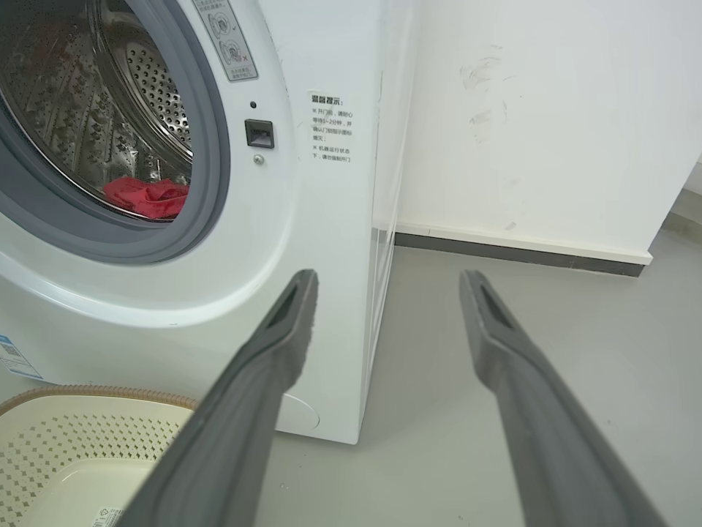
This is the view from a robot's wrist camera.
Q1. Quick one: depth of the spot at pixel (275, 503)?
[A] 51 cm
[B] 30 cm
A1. A

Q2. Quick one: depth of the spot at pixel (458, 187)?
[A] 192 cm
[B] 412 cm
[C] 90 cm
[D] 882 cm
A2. C

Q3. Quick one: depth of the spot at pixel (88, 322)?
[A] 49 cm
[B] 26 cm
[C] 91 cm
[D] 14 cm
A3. A

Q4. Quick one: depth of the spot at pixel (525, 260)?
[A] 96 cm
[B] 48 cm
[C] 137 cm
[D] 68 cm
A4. A

